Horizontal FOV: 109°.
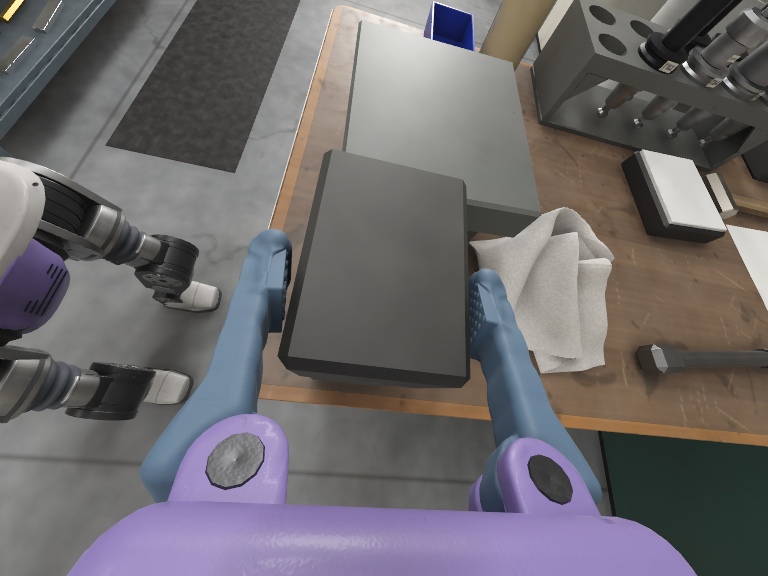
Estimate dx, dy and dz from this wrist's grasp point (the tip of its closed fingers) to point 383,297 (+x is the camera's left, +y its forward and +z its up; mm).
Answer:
(-1, -27, -10)

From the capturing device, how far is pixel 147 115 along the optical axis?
4.340 ft

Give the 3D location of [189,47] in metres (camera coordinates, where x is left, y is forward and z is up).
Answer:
(1.082, 1.521, 1.338)

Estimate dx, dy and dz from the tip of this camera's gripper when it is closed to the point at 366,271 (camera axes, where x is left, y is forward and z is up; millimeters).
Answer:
(6, -25, 1)

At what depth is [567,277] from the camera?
0.987ft

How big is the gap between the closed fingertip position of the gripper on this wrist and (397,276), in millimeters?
24

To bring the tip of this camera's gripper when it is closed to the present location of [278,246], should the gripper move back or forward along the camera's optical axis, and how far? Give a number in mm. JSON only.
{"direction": "back", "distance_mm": 23}

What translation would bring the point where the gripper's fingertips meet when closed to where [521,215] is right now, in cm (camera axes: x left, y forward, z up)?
(-11.6, 9.2, 5.4)

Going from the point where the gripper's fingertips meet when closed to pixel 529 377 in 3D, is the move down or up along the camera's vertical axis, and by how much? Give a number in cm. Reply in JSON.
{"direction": "down", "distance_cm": 3.4}

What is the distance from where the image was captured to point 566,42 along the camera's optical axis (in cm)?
43.5

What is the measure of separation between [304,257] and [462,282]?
0.220ft

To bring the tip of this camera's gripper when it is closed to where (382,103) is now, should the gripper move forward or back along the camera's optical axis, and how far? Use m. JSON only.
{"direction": "forward", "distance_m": 0.097}

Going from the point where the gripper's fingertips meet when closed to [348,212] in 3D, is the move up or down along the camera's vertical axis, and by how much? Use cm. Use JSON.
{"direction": "up", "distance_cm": 2.7}

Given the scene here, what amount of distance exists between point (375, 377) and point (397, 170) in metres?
0.10

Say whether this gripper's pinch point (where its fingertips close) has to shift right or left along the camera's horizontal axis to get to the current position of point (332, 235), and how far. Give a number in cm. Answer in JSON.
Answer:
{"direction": "left", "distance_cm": 2.0}

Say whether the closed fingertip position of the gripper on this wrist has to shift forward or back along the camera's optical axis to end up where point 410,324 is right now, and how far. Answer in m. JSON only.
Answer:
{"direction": "back", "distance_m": 0.029}

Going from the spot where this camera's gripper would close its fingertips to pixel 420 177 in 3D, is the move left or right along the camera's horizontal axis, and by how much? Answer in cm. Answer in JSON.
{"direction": "right", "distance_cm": 1.9}

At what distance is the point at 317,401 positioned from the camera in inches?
10.19

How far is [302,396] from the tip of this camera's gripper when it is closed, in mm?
180

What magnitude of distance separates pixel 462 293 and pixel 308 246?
0.07 metres
